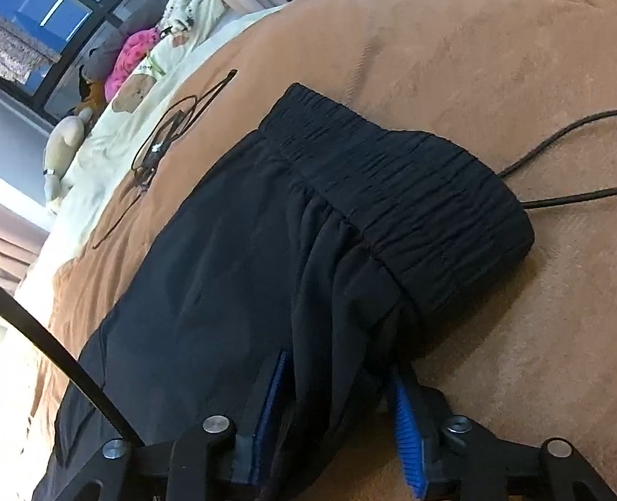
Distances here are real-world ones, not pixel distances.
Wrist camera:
Measure how far the spot at pixel [221, 469] and the spot at pixel [223, 10] are from each other. 152.8 cm
Work out how far the spot at pixel [223, 10] is from the camera's viewpoint. 115.3 cm
What's the range from the camera to the spot at pixel [116, 10]? 152.8 cm
How far away from the viewer does the spot at pixel [483, 446] sit? 6.2 cm
What's the range from the camera to the spot at pixel [75, 30]? 146.2 cm
How long would a straight line from the spot at pixel [75, 30] to the spot at pixel [483, 446] be? 246.4 cm
How much distance separates the camera from the spot at pixel [238, 445]? 7.1 cm
